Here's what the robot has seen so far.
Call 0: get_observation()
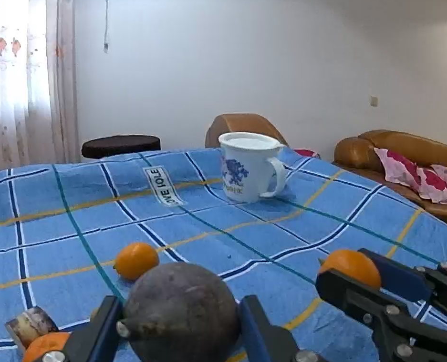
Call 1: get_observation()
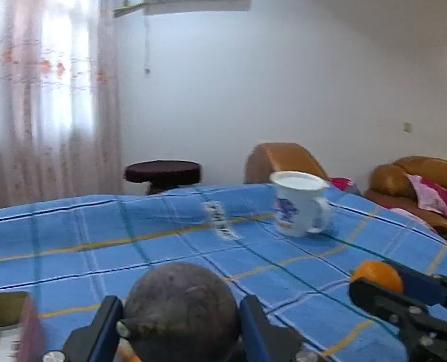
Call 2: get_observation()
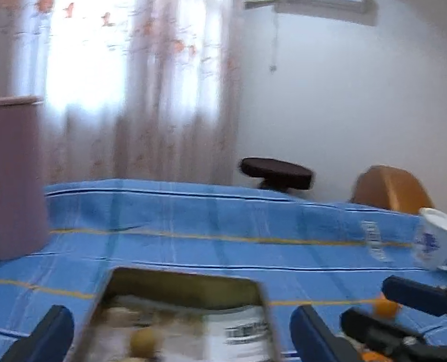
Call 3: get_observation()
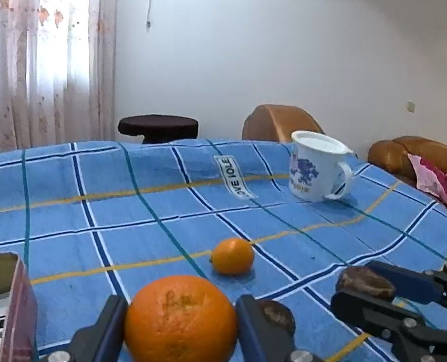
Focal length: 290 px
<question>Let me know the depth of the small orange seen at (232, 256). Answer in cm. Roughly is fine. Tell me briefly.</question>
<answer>Estimated at 25 centimeters.</answer>
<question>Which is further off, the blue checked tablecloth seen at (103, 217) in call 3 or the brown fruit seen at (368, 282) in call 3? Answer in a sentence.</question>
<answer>The blue checked tablecloth is further away.</answer>
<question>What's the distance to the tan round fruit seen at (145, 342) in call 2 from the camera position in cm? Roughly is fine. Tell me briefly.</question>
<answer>Estimated at 20 centimeters.</answer>
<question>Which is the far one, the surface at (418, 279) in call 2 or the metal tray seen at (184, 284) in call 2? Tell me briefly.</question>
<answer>The surface at (418, 279) in call 2, I'd say.</answer>
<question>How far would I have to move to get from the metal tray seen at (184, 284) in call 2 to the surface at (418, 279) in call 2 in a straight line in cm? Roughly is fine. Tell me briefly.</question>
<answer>Best guess: 41 centimeters.</answer>
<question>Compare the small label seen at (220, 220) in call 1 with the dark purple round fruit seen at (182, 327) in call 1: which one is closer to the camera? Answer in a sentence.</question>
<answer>I'd say the dark purple round fruit.</answer>
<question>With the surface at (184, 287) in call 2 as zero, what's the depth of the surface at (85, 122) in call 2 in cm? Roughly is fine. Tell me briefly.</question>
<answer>by 89 centimeters</answer>
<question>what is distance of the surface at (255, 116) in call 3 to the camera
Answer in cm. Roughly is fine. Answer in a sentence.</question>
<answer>It's roughly 184 centimeters from the lens.</answer>
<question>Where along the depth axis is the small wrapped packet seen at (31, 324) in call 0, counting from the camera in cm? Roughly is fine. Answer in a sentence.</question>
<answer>The camera is 14 centimeters from the small wrapped packet seen at (31, 324) in call 0.</answer>
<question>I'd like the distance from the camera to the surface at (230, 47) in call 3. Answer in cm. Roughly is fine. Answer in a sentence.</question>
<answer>The surface at (230, 47) in call 3 sits about 235 centimeters away.</answer>
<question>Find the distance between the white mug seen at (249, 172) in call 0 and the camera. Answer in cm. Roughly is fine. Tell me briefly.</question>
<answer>Roughly 45 centimeters.</answer>
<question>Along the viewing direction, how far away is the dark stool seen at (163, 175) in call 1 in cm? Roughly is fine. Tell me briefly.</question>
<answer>Depth: 211 centimeters.</answer>
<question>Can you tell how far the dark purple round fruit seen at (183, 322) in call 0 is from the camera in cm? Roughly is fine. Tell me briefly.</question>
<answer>9 centimeters from the camera.</answer>
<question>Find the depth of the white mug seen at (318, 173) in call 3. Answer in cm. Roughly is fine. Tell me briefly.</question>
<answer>Approximately 45 centimeters.</answer>
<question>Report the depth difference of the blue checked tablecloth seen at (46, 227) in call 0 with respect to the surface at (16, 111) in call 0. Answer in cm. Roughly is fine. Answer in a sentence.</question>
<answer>I'd say -114 centimeters.</answer>
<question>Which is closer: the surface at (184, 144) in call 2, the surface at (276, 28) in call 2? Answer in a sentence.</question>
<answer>That's the surface at (184, 144) in call 2.</answer>
